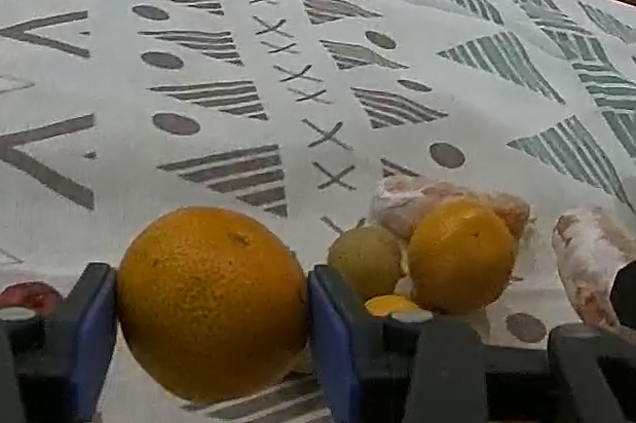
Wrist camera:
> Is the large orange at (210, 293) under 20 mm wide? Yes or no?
no
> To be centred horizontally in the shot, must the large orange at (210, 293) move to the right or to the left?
right
